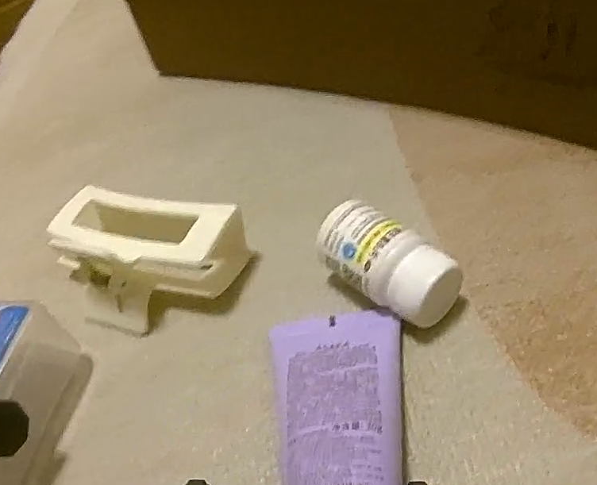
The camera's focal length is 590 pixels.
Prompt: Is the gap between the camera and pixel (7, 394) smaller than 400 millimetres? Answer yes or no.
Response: yes

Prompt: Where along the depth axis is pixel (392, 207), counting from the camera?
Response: 240 millimetres

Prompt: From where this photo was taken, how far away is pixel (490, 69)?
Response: 244 millimetres

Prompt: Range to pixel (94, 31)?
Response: 468 millimetres

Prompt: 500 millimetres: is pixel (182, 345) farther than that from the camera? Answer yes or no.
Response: no

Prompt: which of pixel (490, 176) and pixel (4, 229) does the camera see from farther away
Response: pixel (4, 229)

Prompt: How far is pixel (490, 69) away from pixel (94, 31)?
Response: 355 millimetres

